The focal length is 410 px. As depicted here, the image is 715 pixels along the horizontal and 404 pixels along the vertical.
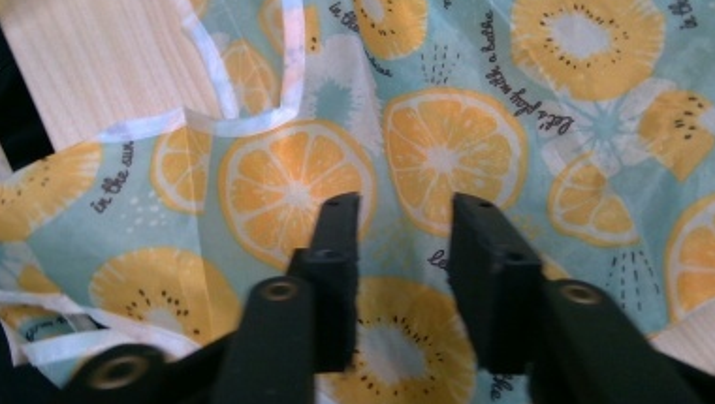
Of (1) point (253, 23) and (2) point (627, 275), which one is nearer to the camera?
(2) point (627, 275)

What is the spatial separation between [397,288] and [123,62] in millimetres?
134

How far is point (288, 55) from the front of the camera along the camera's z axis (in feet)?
0.501

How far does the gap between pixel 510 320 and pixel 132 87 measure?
0.152 meters

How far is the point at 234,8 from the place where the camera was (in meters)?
0.164

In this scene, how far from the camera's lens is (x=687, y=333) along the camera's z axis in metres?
0.135

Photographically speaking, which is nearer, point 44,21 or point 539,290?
point 539,290

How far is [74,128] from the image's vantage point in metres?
0.148

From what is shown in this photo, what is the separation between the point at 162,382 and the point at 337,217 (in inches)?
1.85

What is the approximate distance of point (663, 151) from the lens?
0.148 meters

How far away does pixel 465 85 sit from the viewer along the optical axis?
155 mm

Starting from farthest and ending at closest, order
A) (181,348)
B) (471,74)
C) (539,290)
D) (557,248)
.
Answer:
(471,74) > (557,248) > (181,348) > (539,290)

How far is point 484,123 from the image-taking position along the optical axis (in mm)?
151

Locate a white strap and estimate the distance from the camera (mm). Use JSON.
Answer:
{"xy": [253, 123], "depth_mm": 150}

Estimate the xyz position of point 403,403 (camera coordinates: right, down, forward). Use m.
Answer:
(0.015, 0.064, 0.131)

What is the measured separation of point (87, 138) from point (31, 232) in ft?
0.119

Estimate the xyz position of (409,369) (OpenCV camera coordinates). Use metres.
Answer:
(0.017, 0.055, 0.134)

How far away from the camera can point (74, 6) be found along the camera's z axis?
165 mm
